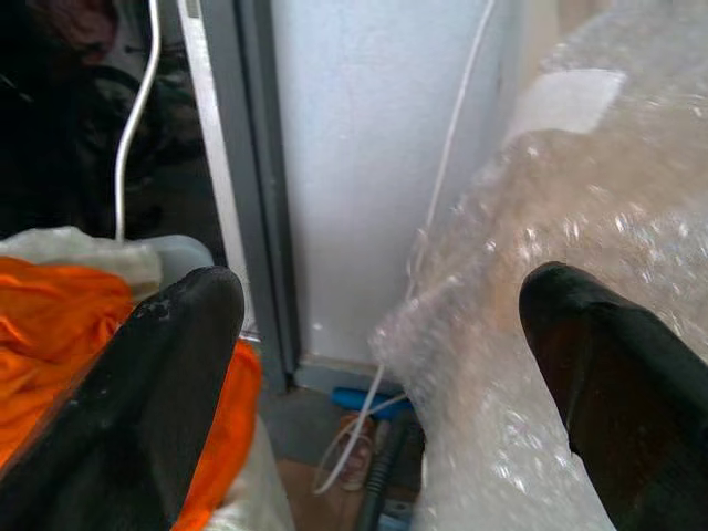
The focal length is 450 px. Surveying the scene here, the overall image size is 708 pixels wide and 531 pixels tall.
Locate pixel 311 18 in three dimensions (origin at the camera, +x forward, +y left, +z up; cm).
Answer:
(61.9, 6.5, 33.9)

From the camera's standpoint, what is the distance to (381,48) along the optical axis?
24.41 inches

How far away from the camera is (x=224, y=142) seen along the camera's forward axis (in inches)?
27.85

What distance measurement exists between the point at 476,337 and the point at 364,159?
1.931 feet

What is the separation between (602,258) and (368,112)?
591 millimetres

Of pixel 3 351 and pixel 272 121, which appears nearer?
pixel 3 351

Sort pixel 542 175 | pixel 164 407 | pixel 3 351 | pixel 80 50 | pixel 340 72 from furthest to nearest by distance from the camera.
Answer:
pixel 80 50 → pixel 340 72 → pixel 3 351 → pixel 542 175 → pixel 164 407

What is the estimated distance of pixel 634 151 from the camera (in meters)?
0.136

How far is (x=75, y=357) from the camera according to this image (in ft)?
0.865

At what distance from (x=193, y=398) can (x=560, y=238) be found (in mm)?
115

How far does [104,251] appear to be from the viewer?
0.385 metres

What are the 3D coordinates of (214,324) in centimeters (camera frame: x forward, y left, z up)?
(8.4, 2.7, -1.1)

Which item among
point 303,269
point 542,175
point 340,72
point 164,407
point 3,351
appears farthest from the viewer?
point 303,269

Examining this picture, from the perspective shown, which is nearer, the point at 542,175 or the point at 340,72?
the point at 542,175

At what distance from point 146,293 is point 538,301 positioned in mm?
377

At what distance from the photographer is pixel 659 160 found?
132 millimetres

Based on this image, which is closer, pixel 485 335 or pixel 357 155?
pixel 485 335

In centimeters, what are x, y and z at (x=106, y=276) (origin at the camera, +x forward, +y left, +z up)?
(34.0, 19.1, -0.9)

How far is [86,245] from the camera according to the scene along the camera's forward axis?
0.382 meters

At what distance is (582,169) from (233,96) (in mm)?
618

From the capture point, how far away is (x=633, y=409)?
0.066 m

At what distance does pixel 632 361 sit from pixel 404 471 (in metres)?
0.873

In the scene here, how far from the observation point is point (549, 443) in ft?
0.544
